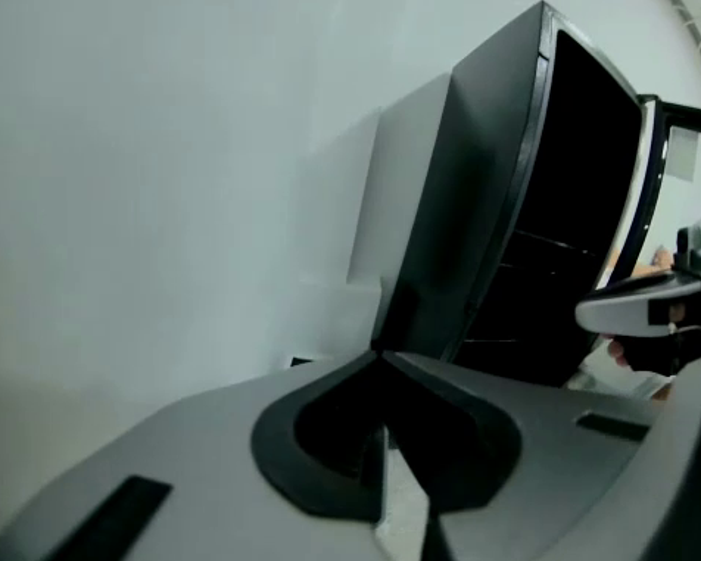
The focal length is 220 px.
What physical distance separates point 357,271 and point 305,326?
0.779 ft

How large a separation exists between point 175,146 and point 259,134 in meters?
0.145

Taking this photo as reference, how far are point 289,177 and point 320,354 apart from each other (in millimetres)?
586

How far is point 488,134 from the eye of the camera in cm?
28.0

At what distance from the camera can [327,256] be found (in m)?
0.598

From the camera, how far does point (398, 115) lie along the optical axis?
1.566ft

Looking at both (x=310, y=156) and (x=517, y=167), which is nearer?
(x=517, y=167)

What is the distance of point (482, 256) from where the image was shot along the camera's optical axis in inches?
11.98

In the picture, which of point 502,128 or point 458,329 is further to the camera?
point 458,329

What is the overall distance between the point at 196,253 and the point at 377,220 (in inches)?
19.88

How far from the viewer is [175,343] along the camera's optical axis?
19.4 centimetres

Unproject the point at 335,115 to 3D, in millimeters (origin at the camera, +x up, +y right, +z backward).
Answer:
(373, -43, -425)

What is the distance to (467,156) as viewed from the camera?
0.349m

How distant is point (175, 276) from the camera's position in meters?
0.182

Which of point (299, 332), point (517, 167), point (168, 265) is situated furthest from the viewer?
point (299, 332)

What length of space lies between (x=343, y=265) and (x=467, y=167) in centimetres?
39.4

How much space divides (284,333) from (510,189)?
0.646 m

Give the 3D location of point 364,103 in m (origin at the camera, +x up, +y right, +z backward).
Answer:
(0.402, 0.024, -0.412)

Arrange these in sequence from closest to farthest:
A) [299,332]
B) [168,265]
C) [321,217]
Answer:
[168,265]
[321,217]
[299,332]

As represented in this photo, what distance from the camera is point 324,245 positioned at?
58.2cm

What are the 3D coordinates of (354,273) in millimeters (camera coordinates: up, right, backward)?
(23, 11, -711)

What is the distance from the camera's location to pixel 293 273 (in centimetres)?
61.5

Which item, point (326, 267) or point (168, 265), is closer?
point (168, 265)
